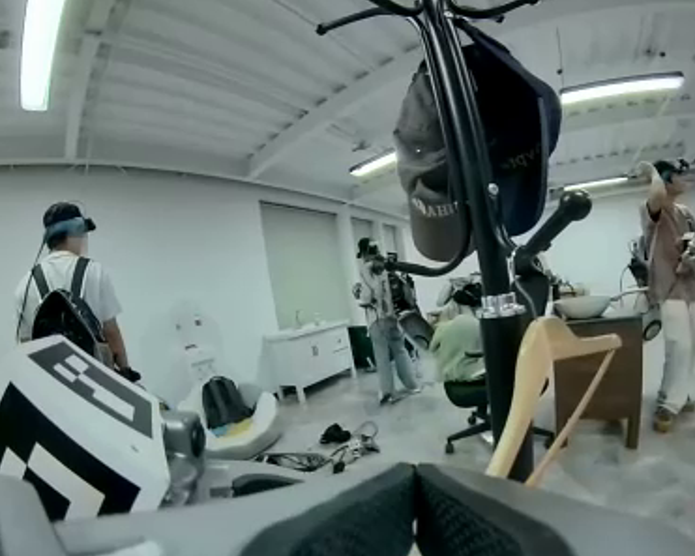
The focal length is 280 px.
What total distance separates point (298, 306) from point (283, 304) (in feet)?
0.774

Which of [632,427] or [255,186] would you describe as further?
[255,186]

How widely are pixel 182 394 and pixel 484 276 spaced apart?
3134 millimetres

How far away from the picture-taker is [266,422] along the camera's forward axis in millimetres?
2217

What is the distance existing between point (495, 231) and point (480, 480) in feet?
0.807

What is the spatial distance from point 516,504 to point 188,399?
2870 mm

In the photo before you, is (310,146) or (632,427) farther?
(310,146)

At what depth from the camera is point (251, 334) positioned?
3260 mm

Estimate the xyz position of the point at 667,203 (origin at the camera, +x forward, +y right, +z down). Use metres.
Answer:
(0.961, 1.722, -0.524)

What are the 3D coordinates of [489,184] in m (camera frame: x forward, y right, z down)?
(0.268, 0.142, -0.102)

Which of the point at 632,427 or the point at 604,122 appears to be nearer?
the point at 632,427

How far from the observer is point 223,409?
229.4cm

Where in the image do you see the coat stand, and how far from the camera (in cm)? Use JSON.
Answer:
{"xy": [474, 165], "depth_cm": 28.0}

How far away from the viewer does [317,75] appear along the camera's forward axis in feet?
7.568

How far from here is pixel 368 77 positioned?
2.275 meters

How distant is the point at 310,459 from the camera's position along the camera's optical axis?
158.4cm

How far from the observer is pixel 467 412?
1.967m

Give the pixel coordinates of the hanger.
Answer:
(532, 380)

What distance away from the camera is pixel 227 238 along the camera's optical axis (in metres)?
3.323
